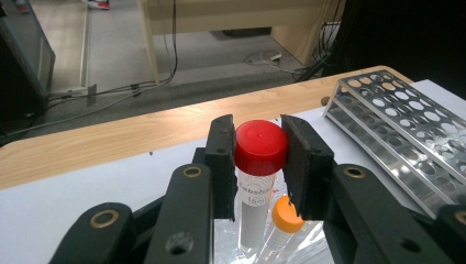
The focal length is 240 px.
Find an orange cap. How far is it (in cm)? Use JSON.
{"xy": [288, 222], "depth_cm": 14.1}
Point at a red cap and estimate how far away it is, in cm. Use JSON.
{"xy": [261, 136], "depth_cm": 10.1}
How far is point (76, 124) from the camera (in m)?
1.298
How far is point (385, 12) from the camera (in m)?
1.156
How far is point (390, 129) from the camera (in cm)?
31.0
